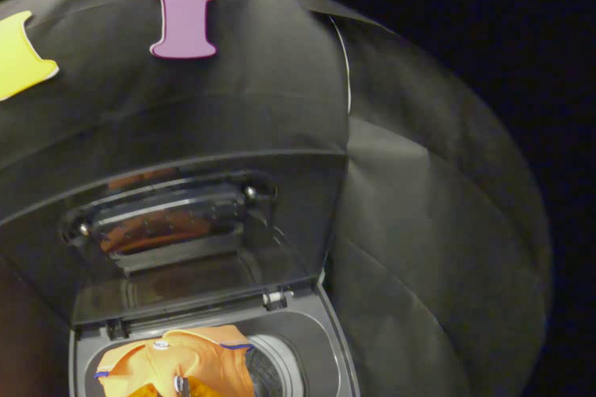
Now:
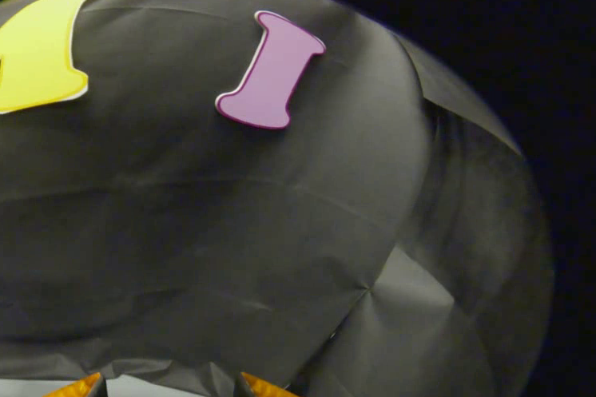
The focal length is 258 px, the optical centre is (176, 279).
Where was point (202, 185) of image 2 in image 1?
[168, 105]
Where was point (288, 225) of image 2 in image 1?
[251, 119]
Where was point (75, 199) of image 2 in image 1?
[77, 140]
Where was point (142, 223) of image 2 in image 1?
[134, 144]
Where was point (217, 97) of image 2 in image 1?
[150, 48]
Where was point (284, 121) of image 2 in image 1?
[212, 50]
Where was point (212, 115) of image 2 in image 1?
[152, 60]
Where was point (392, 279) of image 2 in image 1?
[363, 142]
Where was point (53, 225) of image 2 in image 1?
[66, 165]
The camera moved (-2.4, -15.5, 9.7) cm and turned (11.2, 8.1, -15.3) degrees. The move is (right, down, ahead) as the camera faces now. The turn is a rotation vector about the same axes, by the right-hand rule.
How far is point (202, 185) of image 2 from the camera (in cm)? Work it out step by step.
Match in image 1: (168, 105)
Lens distortion: too large to triangulate
Depth ≈ 40.3 cm
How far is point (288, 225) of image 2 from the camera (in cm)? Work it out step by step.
Match in image 1: (251, 119)
Lens distortion: too large to triangulate
Depth ≈ 46.3 cm
